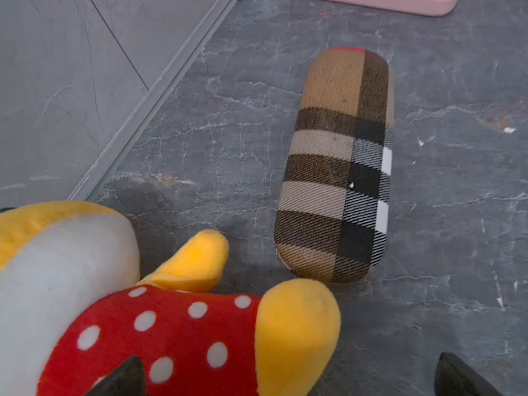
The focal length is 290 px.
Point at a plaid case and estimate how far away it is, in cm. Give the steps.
Position in the image: (338, 166)
Edge pixels: (287, 159), (391, 171)
Span in pixels = √((391 − 287)² + (171 − 159)²) = 105 px
Actual span ≈ 5.8 cm
Depth = focal length × actual span / span in pixels = 290 × 5.8 / 105 = 16.0 cm
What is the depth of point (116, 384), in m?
0.080
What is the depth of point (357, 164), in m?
0.160
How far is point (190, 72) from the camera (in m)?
0.268
